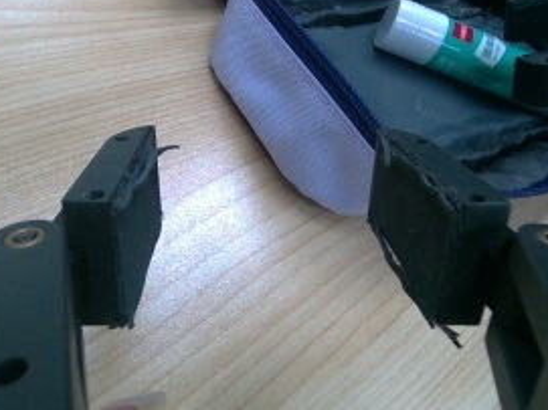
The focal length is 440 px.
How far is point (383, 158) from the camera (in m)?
0.101
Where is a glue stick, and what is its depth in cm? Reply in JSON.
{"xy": [433, 41], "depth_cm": 21.0}
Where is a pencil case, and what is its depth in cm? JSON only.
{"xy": [318, 87], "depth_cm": 14.7}
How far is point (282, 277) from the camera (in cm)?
14.8
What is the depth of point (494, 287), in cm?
7.6
